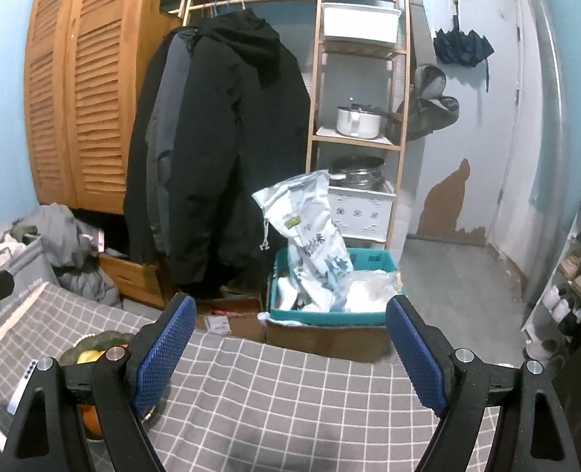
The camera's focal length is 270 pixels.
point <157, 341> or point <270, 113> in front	point <157, 341>
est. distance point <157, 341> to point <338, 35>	820 mm
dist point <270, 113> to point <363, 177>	393 mm
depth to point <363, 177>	911 mm
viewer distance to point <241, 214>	760 mm
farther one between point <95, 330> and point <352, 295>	point <352, 295>
